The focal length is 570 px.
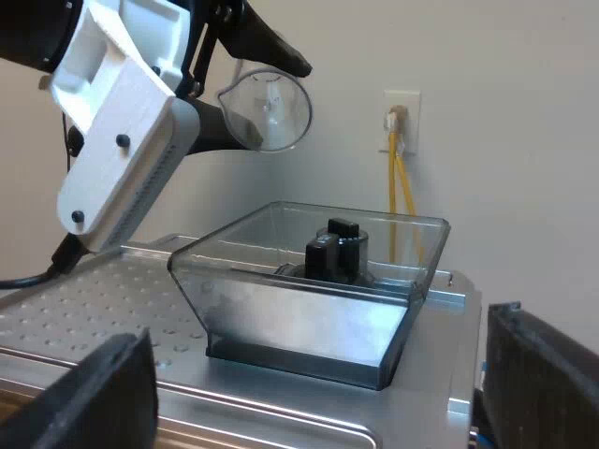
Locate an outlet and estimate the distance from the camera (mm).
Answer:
[401,117], 1144 mm

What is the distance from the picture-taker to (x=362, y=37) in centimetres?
112.1

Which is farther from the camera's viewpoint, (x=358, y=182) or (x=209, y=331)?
(x=358, y=182)

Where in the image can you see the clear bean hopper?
(308, 310)

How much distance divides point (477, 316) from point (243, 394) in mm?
172

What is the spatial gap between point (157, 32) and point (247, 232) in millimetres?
137

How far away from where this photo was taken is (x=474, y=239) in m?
1.151

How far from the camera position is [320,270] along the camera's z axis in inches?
12.71

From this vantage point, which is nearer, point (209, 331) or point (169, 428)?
point (169, 428)

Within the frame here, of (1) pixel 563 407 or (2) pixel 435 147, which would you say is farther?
(2) pixel 435 147

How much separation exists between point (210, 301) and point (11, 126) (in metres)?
1.361

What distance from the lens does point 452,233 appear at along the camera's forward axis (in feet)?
3.819

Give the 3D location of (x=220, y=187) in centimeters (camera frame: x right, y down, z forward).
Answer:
(-20.2, -10.8, 131.4)

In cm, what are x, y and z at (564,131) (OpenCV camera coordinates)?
(47.2, -19.0, 106.2)

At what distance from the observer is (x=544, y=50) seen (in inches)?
41.04

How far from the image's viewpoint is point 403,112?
1140 mm

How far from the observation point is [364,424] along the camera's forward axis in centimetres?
25.5

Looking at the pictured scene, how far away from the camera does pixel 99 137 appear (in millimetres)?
256

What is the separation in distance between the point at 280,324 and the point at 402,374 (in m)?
0.070

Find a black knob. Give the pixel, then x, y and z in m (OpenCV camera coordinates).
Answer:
(335, 248), at (0.016, 0.008, 0.340)
